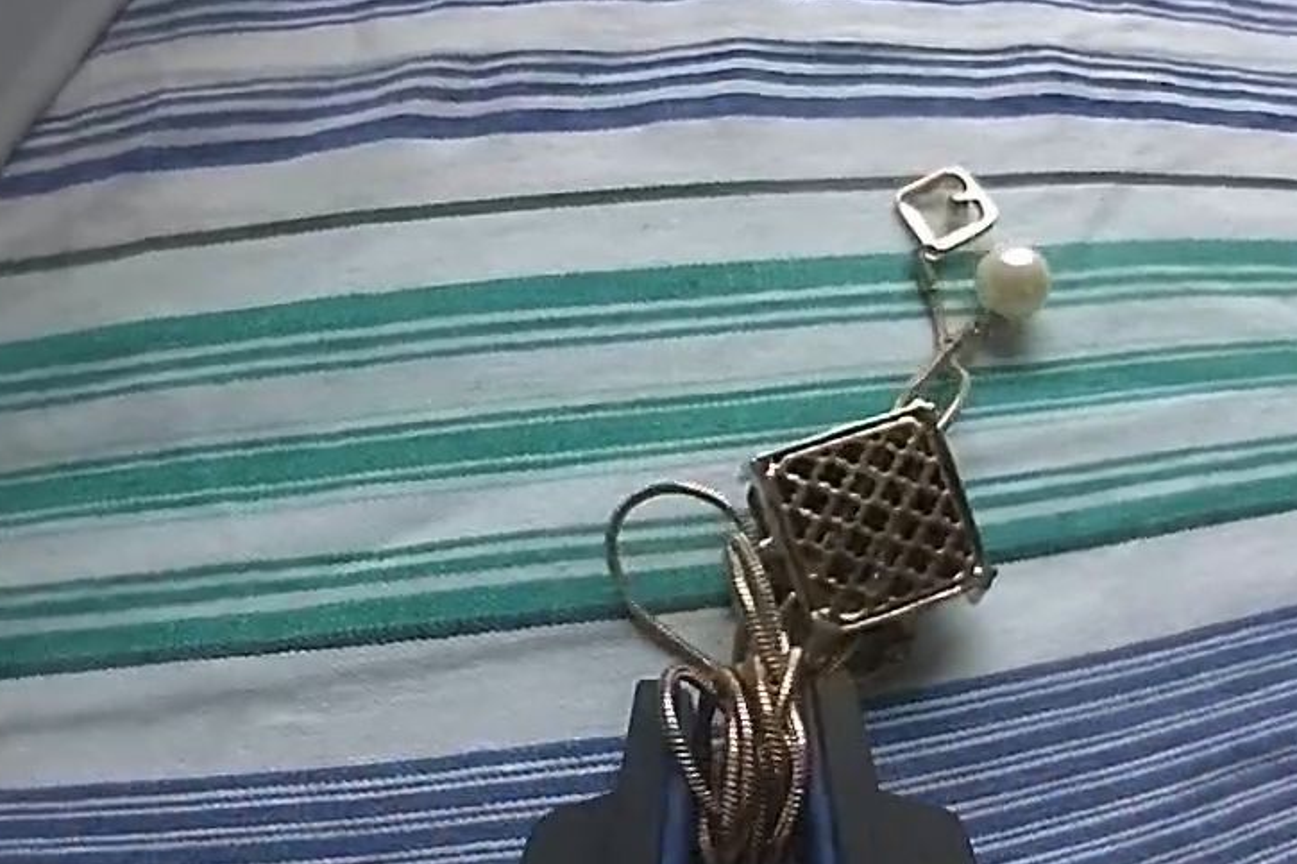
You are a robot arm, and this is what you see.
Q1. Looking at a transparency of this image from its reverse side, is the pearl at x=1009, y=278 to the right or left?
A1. left

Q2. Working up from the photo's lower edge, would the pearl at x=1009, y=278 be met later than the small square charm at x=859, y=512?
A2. yes

